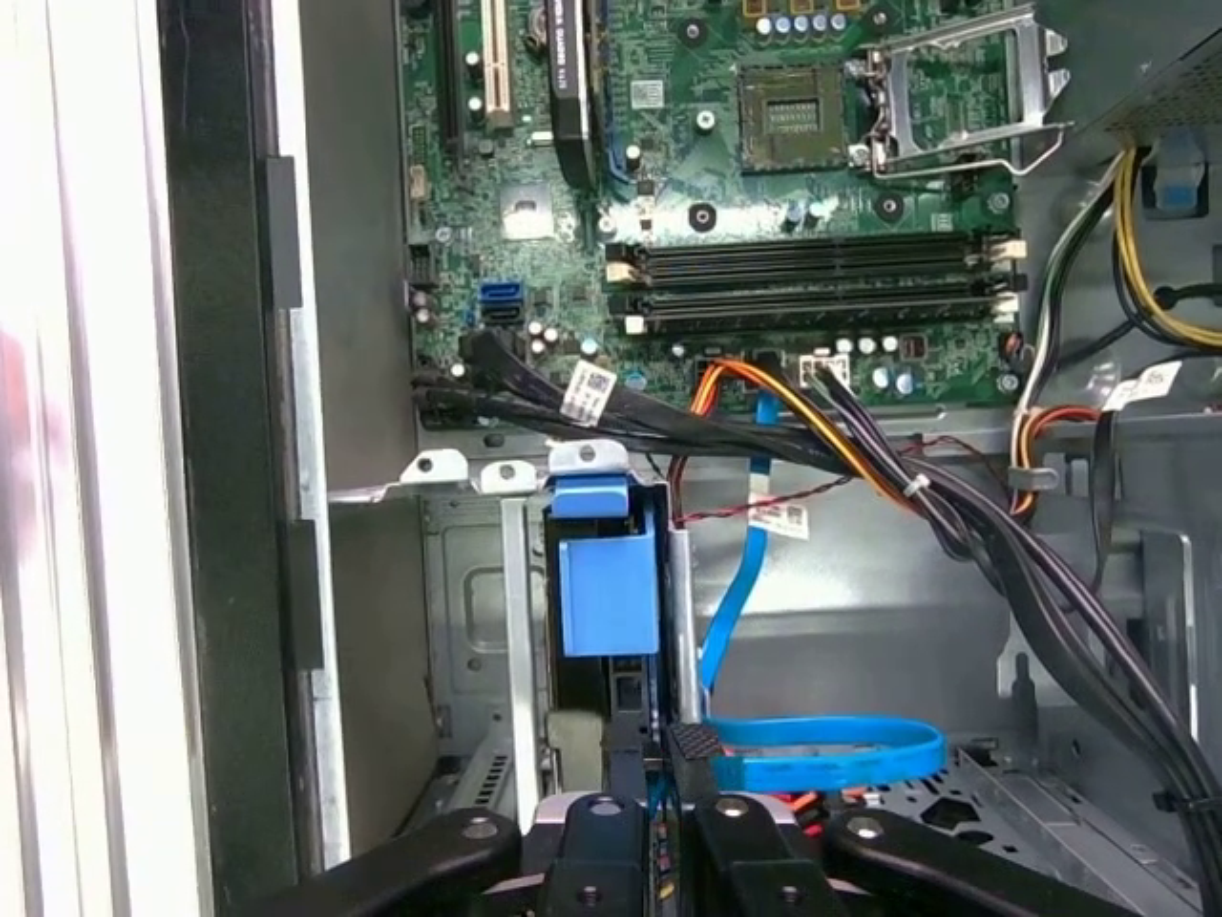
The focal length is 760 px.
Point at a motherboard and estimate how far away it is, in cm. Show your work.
Location: (646, 195)
Edge pixels: (407, 203), (1012, 203)
Apparent span = 1012 - 407 = 605 px
Real span ~ 24.4 cm
Distance from the camera = focal length * real span / apparent span = 760 * 24.4 / 605 = 30.7 cm
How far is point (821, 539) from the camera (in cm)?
32.5
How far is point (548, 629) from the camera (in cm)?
17.2
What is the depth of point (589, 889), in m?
0.09
